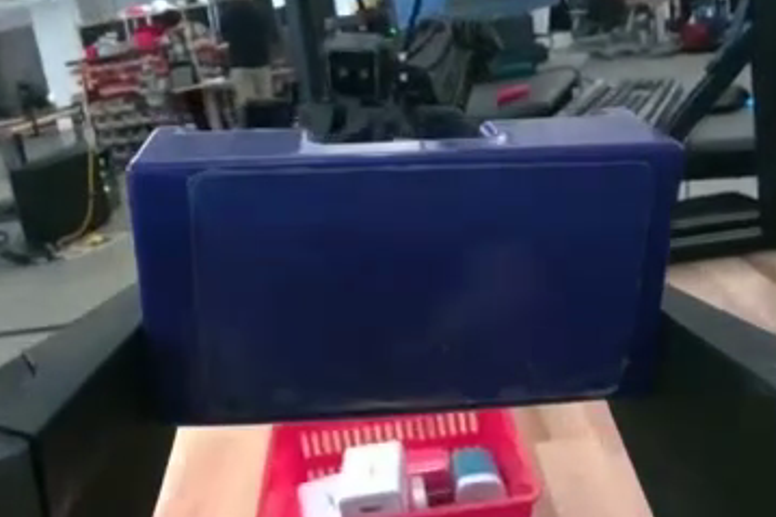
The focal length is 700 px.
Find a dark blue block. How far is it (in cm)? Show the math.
Position in the image: (407, 273)
Opposite edges: (141, 278), (664, 261)
Span in pixels = √((664 − 141)² + (278 − 261)²) = 523 px
Physical span ≈ 6.3 cm
Depth = focal length × physical span ÷ span in pixels = 700 × 6.3 ÷ 523 = 8.4 cm
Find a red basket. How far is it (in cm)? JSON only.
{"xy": [308, 444], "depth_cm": 47.1}
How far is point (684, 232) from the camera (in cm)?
76.8
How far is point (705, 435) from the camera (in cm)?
7.7
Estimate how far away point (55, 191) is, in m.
4.097
